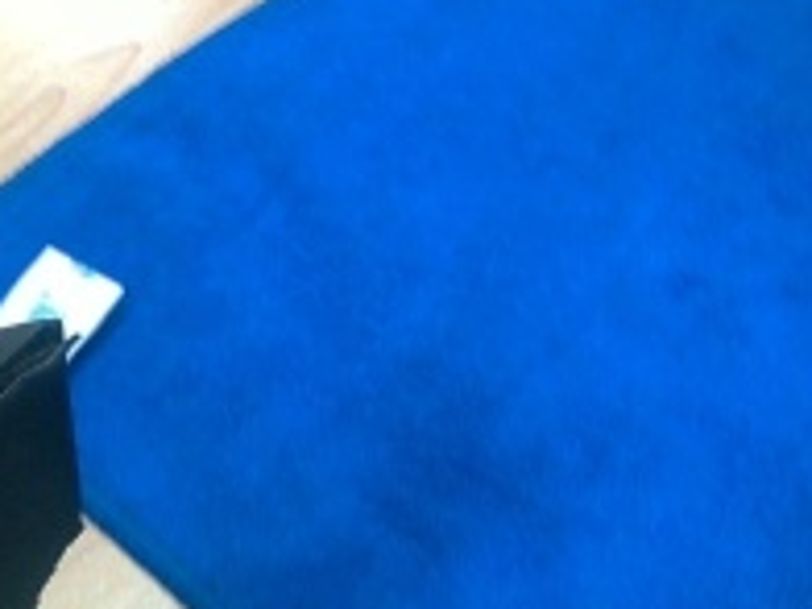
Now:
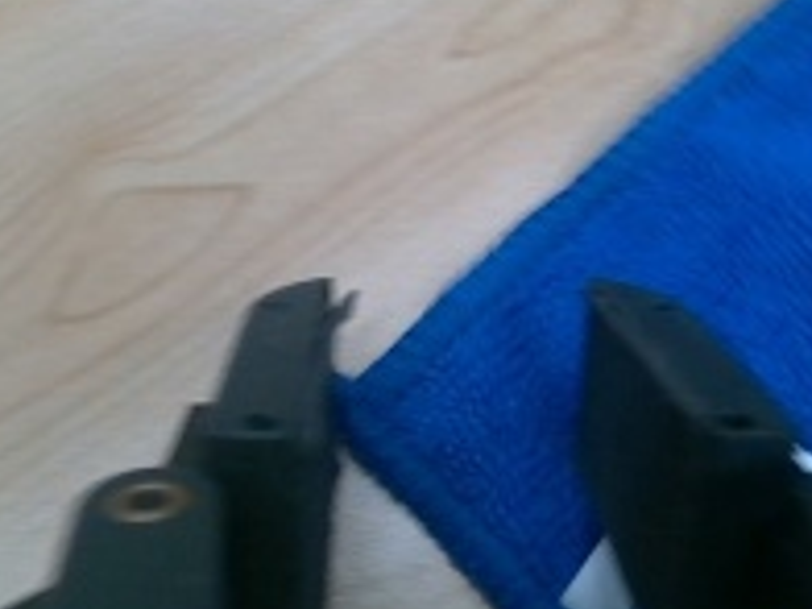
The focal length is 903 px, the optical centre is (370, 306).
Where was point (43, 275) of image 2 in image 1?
out of view
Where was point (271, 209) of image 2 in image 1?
out of view
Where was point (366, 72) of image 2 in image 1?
out of view
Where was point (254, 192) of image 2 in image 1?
out of view
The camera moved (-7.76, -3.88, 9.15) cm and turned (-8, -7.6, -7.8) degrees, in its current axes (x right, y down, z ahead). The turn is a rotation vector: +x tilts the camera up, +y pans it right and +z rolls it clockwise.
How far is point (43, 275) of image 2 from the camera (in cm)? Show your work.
Match in image 1: out of view, so can't triangulate
Estimated depth ≈ 12.1 cm
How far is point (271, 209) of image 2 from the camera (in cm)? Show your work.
Match in image 1: out of view, so can't triangulate
Estimated depth ≈ 12.5 cm
